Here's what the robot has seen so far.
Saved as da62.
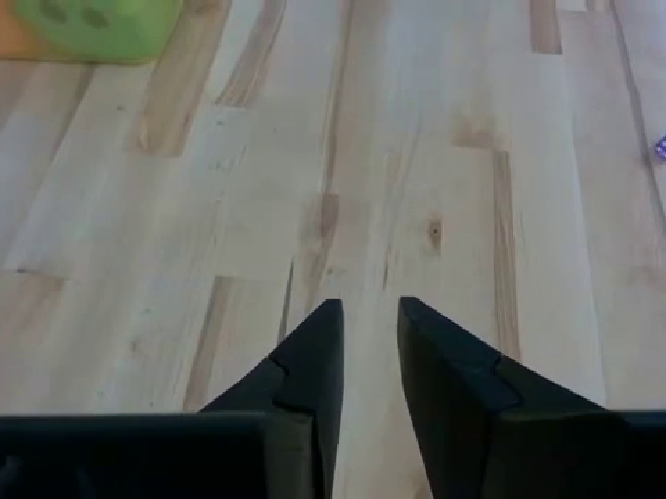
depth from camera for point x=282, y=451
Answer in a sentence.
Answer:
The distance between the lens and point x=282, y=451 is 4.2 cm.
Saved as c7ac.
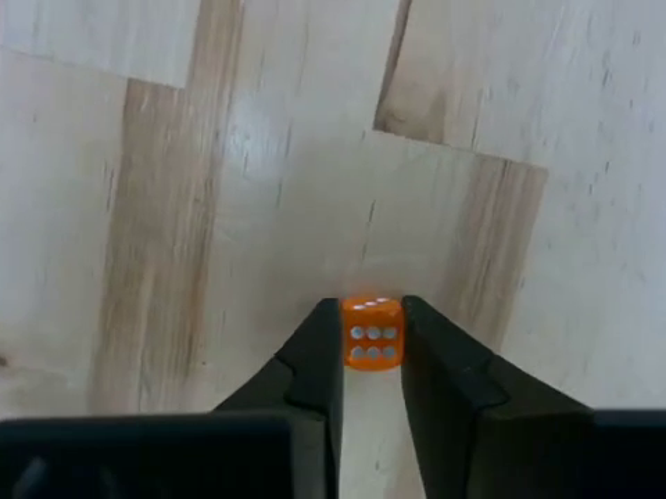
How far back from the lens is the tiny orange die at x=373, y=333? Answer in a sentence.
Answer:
From the viewpoint of this photo, the tiny orange die at x=373, y=333 is 10.1 cm away.
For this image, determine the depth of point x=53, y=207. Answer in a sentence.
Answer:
Looking through the camera, point x=53, y=207 is about 10.5 cm away.
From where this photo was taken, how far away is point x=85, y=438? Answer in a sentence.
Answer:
From the lens, point x=85, y=438 is about 3.4 cm away.
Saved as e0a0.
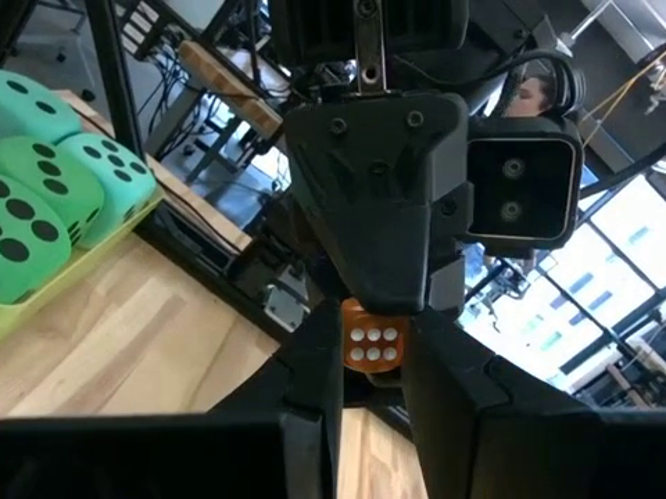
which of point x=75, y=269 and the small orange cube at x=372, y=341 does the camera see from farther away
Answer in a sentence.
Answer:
As for point x=75, y=269 and the small orange cube at x=372, y=341, the farther away is point x=75, y=269.
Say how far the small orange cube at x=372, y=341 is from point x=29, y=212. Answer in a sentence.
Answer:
The small orange cube at x=372, y=341 and point x=29, y=212 sit about 27.9 cm from each other.
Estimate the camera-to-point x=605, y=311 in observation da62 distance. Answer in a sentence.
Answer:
Looking through the camera, point x=605, y=311 in observation da62 is about 25.2 cm away.
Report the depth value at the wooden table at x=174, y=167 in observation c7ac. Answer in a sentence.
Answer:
The z-distance from the camera to the wooden table at x=174, y=167 in observation c7ac is 10.4 cm.
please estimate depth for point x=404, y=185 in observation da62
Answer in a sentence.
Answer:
Point x=404, y=185 in observation da62 is at a depth of 29.1 cm.
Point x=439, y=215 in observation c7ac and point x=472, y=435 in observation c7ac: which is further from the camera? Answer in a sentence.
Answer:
Between point x=439, y=215 in observation c7ac and point x=472, y=435 in observation c7ac, the one lying at greater depth is point x=439, y=215 in observation c7ac.
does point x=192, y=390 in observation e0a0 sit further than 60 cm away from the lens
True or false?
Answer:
false
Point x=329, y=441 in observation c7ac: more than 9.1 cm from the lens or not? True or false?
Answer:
false
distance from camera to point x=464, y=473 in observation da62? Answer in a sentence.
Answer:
Point x=464, y=473 in observation da62 lies at roughly 6.7 cm from the camera.
